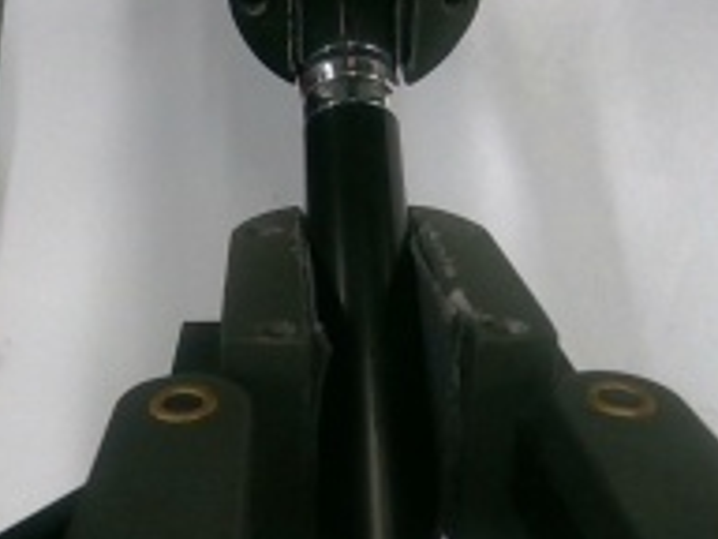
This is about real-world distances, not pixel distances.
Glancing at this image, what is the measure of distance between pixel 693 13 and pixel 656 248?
0.054 metres

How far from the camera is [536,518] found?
0.242 ft

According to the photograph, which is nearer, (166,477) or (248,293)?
(166,477)

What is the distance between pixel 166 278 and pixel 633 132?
9.7 centimetres

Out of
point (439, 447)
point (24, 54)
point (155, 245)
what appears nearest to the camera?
point (439, 447)

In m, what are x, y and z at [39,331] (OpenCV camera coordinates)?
(-0.067, 0.013, 0.166)

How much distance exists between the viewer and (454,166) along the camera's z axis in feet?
0.546

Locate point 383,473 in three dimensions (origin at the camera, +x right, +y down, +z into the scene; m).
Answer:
(0.002, 0.020, 0.081)

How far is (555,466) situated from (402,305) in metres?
0.027

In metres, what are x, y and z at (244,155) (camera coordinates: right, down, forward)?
(-0.025, -0.025, 0.176)

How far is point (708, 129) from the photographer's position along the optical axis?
16.1cm

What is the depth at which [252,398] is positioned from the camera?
75 millimetres

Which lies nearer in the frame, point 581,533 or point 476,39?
point 581,533

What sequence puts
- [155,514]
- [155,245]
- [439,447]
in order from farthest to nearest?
1. [155,245]
2. [439,447]
3. [155,514]

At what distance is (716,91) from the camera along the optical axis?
0.536 ft

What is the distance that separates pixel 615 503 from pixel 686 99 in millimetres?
123

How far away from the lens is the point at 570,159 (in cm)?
16.3

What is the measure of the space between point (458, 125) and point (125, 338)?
0.081m

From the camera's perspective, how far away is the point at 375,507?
79 mm

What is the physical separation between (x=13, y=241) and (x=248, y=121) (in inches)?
2.33

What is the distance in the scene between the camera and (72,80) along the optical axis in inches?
7.64

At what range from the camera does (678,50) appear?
169 millimetres

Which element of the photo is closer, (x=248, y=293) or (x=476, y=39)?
(x=248, y=293)
